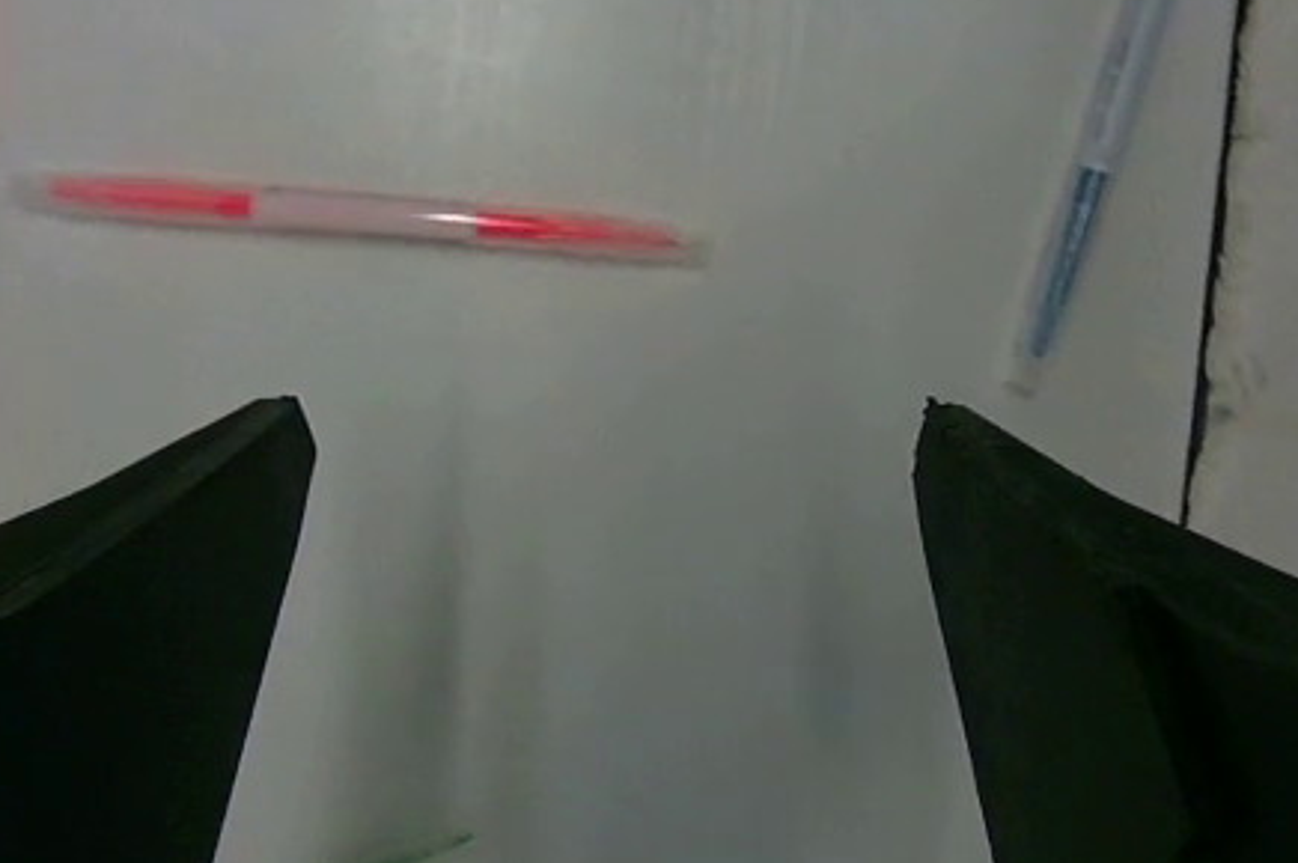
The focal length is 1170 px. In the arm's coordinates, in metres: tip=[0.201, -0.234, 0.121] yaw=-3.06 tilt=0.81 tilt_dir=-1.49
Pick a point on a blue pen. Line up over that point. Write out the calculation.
Blue pen: at (1150, 1)
Spot straight below the gripper: (619, 338)
Gap right in the picture ≈ 0.123 m
Gap up in the picture ≈ 0.076 m
Picture right, in the arm's axes = (cos(yaw), sin(yaw)) = (cos(-3.06), sin(-3.06)) = (-0.997, -0.082)
Picture up, in the arm's axes = (-sin(yaw), cos(yaw)) = (0.082, -0.997)
Move = gap right * picture right + gap up * picture up = 0.123 * (-0.997, -0.082) + 0.076 * (0.082, -0.997) = (-0.116, -0.086) m
New position = tip + move = (0.201, -0.234) + (-0.116, -0.086) = (0.085, -0.320) m
Distance to move = sqrt((-0.116)^2 + (-0.086)^2) = 0.144 m
Lined up before the move (within 0.02 m)? 0.144 >= 0.02, so no
